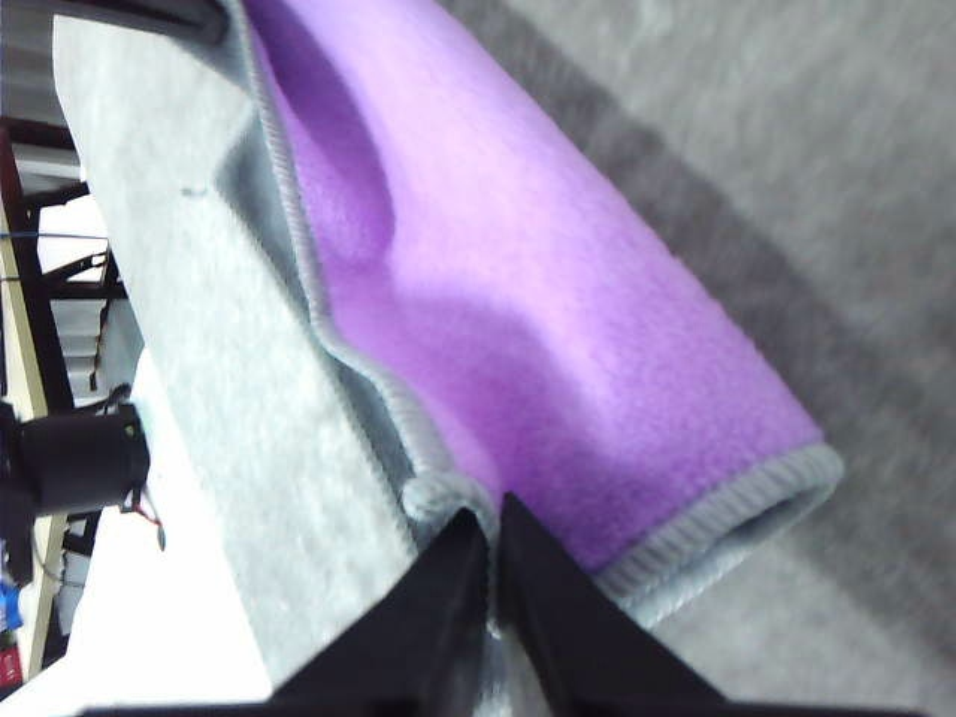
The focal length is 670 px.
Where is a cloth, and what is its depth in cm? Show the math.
Location: (548, 362)
Opposite edges: (377, 388), (609, 184)
Size in pixels = √((609 − 377)² + (388 − 184)²) = 309 px
Actual size ≈ 6.8 cm
Distance from the camera = focal length × actual size ÷ size in pixels = 670 × 6.8 ÷ 309 = 14.7 cm
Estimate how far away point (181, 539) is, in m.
0.385
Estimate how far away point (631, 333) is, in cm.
13.0
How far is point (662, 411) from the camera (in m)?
0.123
